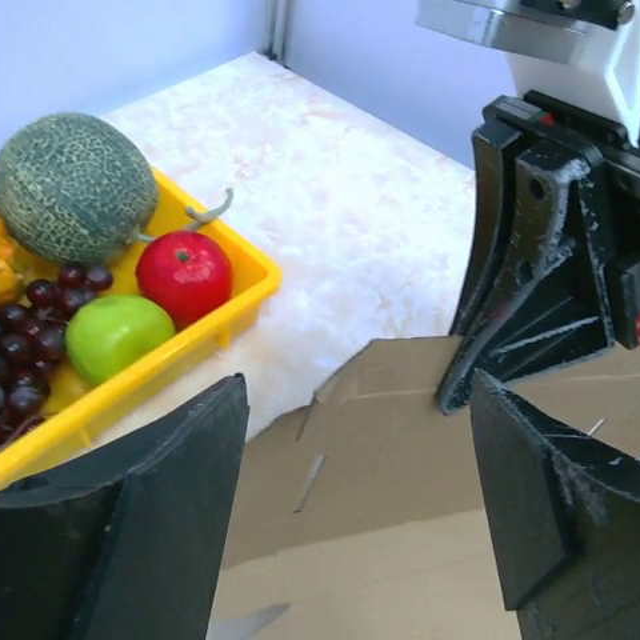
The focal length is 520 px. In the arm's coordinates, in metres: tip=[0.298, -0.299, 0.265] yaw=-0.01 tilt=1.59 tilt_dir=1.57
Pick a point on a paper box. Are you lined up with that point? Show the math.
Paper box: at (322, 500)
Going straight down, the gripper lands at: (289, 588)
Gap right in the image ≈ 0.006 m
Gap up in the image ≈ 0.019 m
Image right, in the arm's axes = (cos(yaw), sin(yaw)) = (cos(-0.01), sin(-0.01)) = (1.000, -0.010)
Image up, in the arm's axes = (-sin(yaw), cos(yaw)) = (0.010, 1.000)
Move = gap right · image right + gap up · image up = 0.006 · (1.000, -0.010) + 0.019 · (0.010, 1.000) = (0.006, 0.019) m
New position = tip + move = (0.298, -0.299) + (0.006, 0.019) = (0.304, -0.280) m
Distance to move = √(0.006² + 0.019²) = 0.01992 m
Lined up (within 0.02 m)? 0.01992 < 0.02, so yes
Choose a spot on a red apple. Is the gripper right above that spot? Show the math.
Red apple: at (182, 267)
Going straight down, the gripper lands at: (289, 588)
Gap right in the image ≈ -0.106 m
Gap up in the image ≈ 0.205 m
Image right, in the arm's axes = (cos(yaw), sin(yaw)) = (cos(-0.01), sin(-0.01)) = (1.000, -0.010)
Image up, in the arm's axes = (-sin(yaw), cos(yaw)) = (0.010, 1.000)
Move = gap right · image right + gap up · image up = -0.106 · (1.000, -0.010) + 0.205 · (0.010, 1.000) = (-0.104, 0.206) m
New position = tip + move = (0.298, -0.299) + (-0.104, 0.206) = (0.194, -0.093) m
Distance to move = √((-0.104)² + 0.206²) = 0.231 m
Lined up (within 0.02 m)? 0.231 ≥ 0.02, so no
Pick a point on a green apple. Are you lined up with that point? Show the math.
Green apple: at (114, 330)
Going straight down, the gripper lands at: (289, 588)
Gap right in the image ≈ -0.137 m
Gap up in the image ≈ 0.143 m
Image right, in the arm's axes = (cos(yaw), sin(yaw)) = (cos(-0.01), sin(-0.01)) = (1.000, -0.010)
Image up, in the arm's axes = (-sin(yaw), cos(yaw)) = (0.010, 1.000)
Move = gap right · image right + gap up · image up = -0.137 · (1.000, -0.010) + 0.143 · (0.010, 1.000) = (-0.136, 0.144) m
New position = tip + move = (0.298, -0.299) + (-0.136, 0.144) = (0.162, -0.155) m
Distance to move = √((-0.136)² + 0.144²) = 0.198 m
Lined up (within 0.02 m)? 0.198 ≥ 0.02, so no
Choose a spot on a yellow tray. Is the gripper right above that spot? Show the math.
Yellow tray: at (84, 412)
Going straight down, the gripper lands at: (289, 588)
Gap right in the image ≈ -0.138 m
Gap up in the image ≈ 0.081 m
Image right, in the arm's axes = (cos(yaw), sin(yaw)) = (cos(-0.01), sin(-0.01)) = (1.000, -0.010)
Image up, in the arm's axes = (-sin(yaw), cos(yaw)) = (0.010, 1.000)
Move = gap right · image right + gap up · image up = -0.138 · (1.000, -0.010) + 0.081 · (0.010, 1.000) = (-0.137, 0.082) m
New position = tip + move = (0.298, -0.299) + (-0.137, 0.082) = (0.161, -0.217) m
Distance to move = √((-0.137)² + 0.082²) = 0.160 m
Lined up (within 0.02 m)? 0.160 ≥ 0.02, so no
